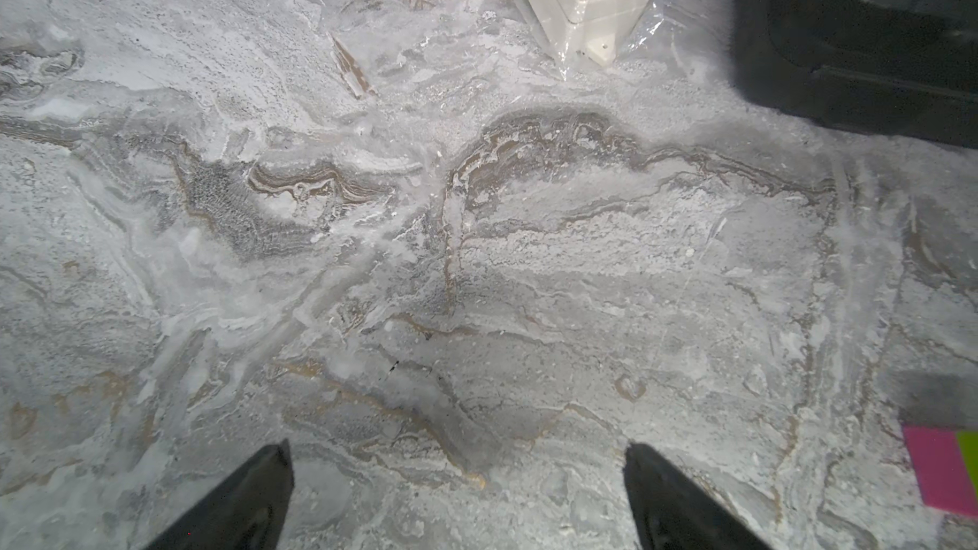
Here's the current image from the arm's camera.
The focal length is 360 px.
Sideways distance, fingertips to the white dotted box near column 584, row 4 in centimetres? A rough figure will do. Just the number. Positive means right. -> 7
Along the gripper's pointing direction, how far is the fingertip plane from the white dotted box near column 584, row 4 in centimetres? A rough figure will do. Just the number. -> 18
